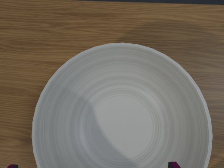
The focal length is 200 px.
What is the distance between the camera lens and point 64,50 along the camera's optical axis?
0.901 feet

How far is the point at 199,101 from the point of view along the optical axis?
19.3 cm

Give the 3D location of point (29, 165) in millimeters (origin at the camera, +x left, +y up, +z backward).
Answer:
(103, -101, -253)

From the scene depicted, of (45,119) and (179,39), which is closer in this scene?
(45,119)

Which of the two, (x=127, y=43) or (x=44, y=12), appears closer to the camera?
(x=127, y=43)

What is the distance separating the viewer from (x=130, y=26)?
269 millimetres

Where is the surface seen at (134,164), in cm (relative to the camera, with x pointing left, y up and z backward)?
(-2.6, -9.2, -23.2)

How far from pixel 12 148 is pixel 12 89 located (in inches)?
3.03

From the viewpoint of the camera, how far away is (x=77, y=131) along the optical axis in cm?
24.3

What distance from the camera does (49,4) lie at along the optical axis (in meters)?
0.291

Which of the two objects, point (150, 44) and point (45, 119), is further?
point (150, 44)

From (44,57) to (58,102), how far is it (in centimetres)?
8.1

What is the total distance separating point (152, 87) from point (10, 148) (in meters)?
0.195

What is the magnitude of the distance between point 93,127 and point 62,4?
17.7 centimetres

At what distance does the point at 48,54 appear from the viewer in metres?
0.277

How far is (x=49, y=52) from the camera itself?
27.7 centimetres

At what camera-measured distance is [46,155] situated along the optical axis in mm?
209
